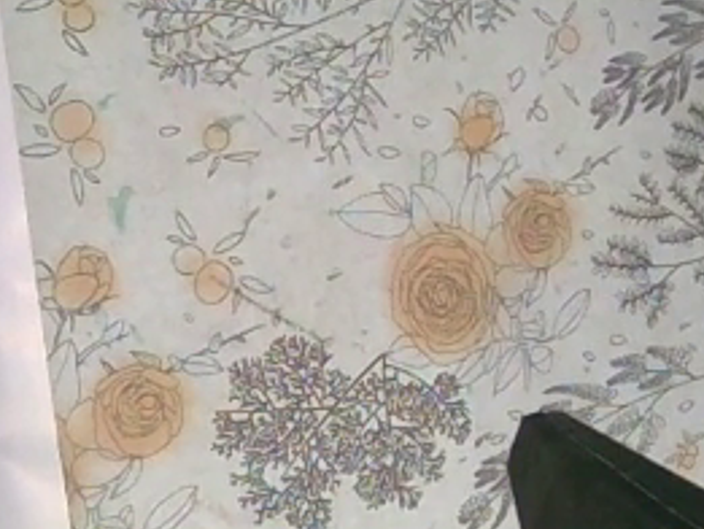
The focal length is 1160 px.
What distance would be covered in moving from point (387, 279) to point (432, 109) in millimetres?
56

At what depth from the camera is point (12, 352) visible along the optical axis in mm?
298

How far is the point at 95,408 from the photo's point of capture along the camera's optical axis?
313 millimetres

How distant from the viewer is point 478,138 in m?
0.378

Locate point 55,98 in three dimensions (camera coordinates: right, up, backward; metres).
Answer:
(-0.082, 0.046, -0.312)

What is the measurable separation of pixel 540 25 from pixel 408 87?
56 millimetres

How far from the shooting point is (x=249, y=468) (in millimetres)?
334

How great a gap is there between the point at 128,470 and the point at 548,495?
0.653ft

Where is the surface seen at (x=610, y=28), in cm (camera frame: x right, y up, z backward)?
(8.5, 7.9, -40.6)

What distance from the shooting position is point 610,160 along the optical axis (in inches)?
15.86

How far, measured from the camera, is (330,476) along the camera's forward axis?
0.346 metres

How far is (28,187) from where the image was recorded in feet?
1.008

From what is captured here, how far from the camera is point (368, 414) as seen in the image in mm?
353

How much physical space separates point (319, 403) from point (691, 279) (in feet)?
0.488

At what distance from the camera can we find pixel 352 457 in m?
0.350

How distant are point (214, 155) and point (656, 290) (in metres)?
0.165

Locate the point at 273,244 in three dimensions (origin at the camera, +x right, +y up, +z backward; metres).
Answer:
(-0.024, 0.006, -0.341)
